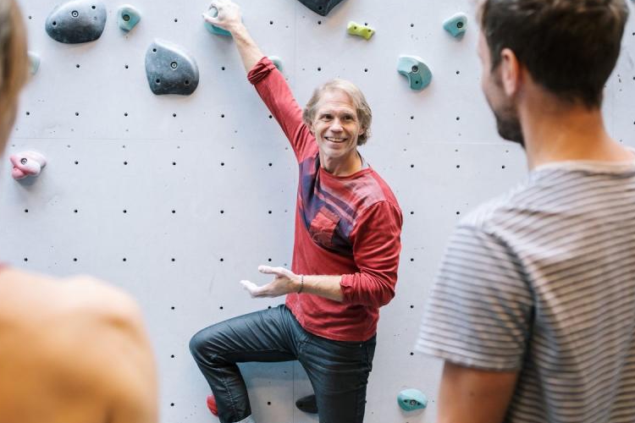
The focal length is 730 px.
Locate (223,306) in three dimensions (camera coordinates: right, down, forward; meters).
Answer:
(-0.31, 0.31, 2.38)

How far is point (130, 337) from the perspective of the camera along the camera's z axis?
572 mm

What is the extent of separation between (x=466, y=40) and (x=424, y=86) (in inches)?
8.3

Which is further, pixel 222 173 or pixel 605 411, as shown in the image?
pixel 222 173

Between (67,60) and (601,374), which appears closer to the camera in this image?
(601,374)

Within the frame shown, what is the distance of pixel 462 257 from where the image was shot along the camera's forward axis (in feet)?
2.78

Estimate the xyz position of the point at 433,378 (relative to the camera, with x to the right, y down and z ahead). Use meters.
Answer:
(0.39, 0.56, 2.43)

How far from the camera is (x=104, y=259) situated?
235cm

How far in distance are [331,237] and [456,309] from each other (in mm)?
1166

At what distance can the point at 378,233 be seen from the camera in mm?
1961

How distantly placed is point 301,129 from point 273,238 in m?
0.39

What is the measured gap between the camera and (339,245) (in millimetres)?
2032

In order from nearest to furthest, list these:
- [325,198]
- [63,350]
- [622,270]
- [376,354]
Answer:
[63,350]
[622,270]
[325,198]
[376,354]

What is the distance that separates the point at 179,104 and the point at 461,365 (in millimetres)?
1677

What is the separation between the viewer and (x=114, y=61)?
7.58 ft

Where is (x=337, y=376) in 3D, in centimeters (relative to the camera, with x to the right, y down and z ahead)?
(6, 47, 208)

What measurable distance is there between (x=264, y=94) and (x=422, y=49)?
550mm

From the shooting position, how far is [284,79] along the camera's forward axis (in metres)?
2.26

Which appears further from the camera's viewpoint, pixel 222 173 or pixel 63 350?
pixel 222 173

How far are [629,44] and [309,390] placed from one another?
158cm

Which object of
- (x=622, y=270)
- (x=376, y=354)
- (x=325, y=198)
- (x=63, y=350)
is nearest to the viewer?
(x=63, y=350)

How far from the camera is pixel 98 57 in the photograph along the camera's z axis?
230 centimetres

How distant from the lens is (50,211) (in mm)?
2330
